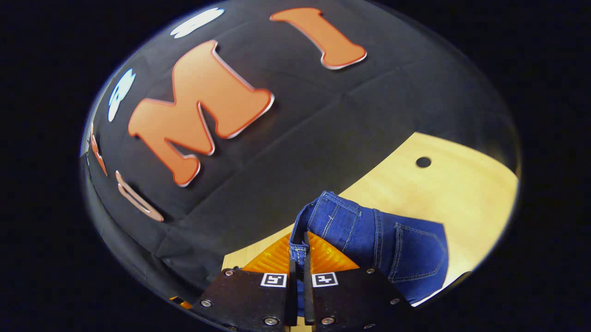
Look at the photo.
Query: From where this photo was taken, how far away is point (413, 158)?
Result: Approximately 36.5 centimetres.
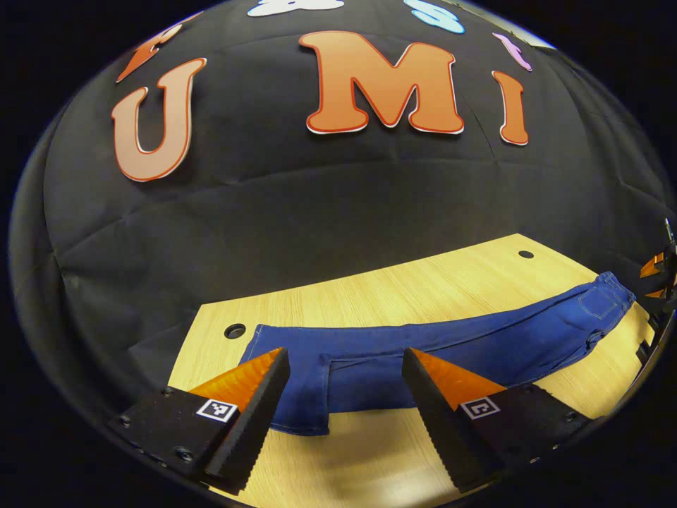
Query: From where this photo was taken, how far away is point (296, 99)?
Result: Approximately 33.6 centimetres.
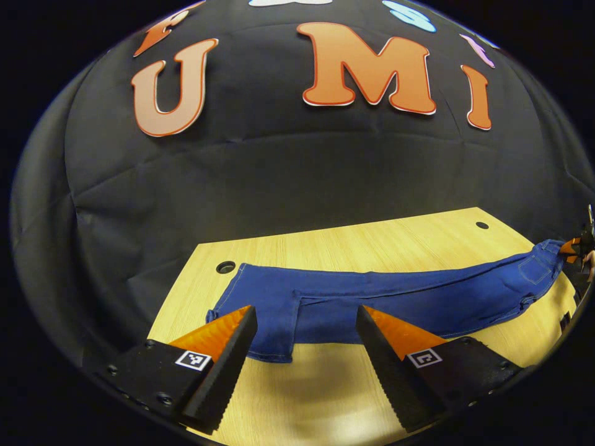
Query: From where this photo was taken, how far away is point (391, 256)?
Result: Approximately 45.9 centimetres.
